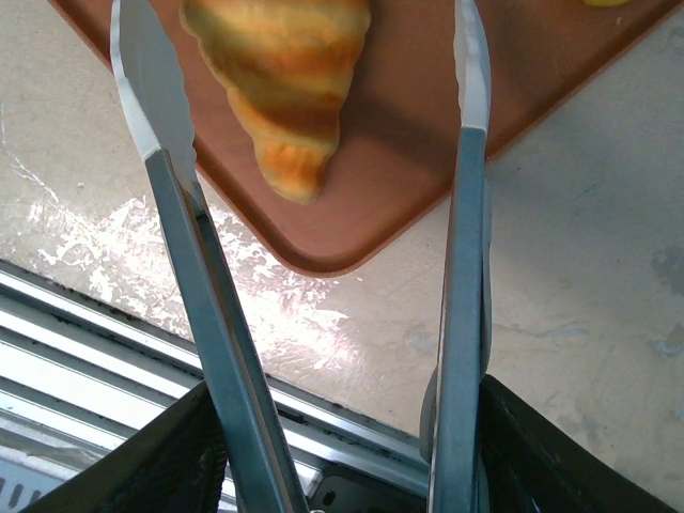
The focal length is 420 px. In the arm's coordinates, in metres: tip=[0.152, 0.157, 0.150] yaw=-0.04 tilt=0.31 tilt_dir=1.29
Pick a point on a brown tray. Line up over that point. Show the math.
Brown tray: at (392, 162)
Where the gripper would land: (330, 266)
Offset right in the picture ≈ 0.035 m
Offset up in the picture ≈ 0.056 m
Picture right, in the arm's axes = (cos(yaw), sin(yaw)) = (cos(-0.04), sin(-0.04)) = (0.999, -0.040)
Picture up, in the arm's axes = (-sin(yaw), cos(yaw)) = (0.040, 0.999)
Move = offset right × picture right + offset up × picture up = 0.035 × (0.999, -0.040) + 0.056 × (0.040, 0.999) = (0.037, 0.055) m
Target = tip + move = (0.152, 0.157) + (0.037, 0.055) = (0.189, 0.212) m
Distance to move = √(0.037² + 0.055²) = 0.066 m
Lined up before the move (within 0.02 m)? 0.066 ≥ 0.02, so no
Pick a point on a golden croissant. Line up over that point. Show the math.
Golden croissant: at (283, 56)
Where the gripper would land: (330, 266)
Offset right in the picture ≈ -0.019 m
Offset up in the picture ≈ 0.099 m
Picture right, in the arm's axes = (cos(yaw), sin(yaw)) = (cos(-0.04), sin(-0.04)) = (0.999, -0.040)
Picture up, in the arm's axes = (-sin(yaw), cos(yaw)) = (0.040, 0.999)
Move = offset right × picture right + offset up × picture up = -0.019 × (0.999, -0.040) + 0.099 × (0.040, 0.999) = (-0.015, 0.100) m
Target = tip + move = (0.152, 0.157) + (-0.015, 0.100) = (0.137, 0.257) m
Distance to move = √((-0.015)² + 0.100²) = 0.101 m
Lined up before the move (within 0.02 m)? 0.101 ≥ 0.02, so no
